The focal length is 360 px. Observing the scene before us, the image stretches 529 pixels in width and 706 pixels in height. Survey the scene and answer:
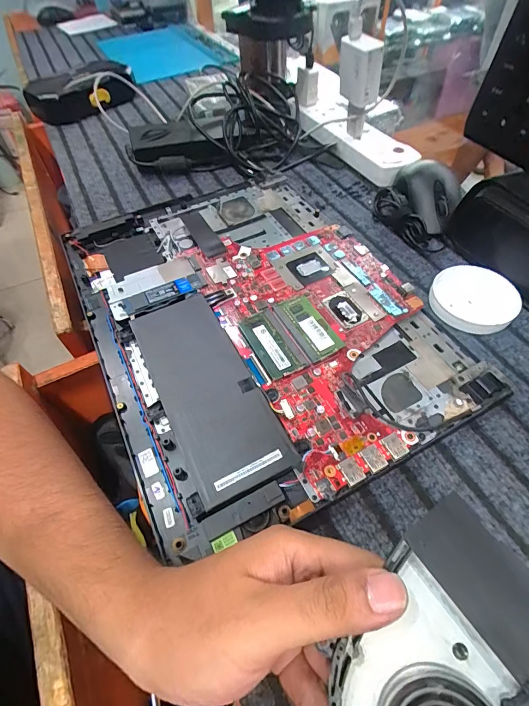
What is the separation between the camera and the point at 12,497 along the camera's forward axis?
0.674 feet

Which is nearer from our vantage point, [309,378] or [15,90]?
[309,378]

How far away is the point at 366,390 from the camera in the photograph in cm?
29.6

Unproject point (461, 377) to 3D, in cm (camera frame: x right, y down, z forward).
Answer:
(16.0, 2.0, 29.3)

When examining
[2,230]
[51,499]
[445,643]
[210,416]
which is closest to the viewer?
[445,643]

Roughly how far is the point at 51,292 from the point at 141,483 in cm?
25.1

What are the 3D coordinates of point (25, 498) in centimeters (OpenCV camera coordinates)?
(-13.5, 8.2, 20.4)

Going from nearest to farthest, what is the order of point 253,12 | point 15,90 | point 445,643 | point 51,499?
point 445,643, point 51,499, point 253,12, point 15,90

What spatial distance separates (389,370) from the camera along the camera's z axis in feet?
1.001

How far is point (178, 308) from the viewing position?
0.343m

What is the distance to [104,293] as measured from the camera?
37.5 cm

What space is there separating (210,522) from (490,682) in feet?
0.510

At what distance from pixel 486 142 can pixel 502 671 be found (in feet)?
1.405

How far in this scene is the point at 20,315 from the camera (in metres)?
1.390

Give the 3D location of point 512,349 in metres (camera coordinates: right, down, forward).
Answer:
(0.225, -0.003, 0.328)

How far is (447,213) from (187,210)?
1.005ft

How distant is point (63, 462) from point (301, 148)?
0.527 m

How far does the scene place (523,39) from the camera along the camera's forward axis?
310 mm

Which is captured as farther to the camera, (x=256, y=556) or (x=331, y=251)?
(x=331, y=251)

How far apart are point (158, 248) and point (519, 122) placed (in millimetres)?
378

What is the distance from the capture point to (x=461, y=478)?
10.40 inches

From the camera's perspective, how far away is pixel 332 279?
1.181 feet
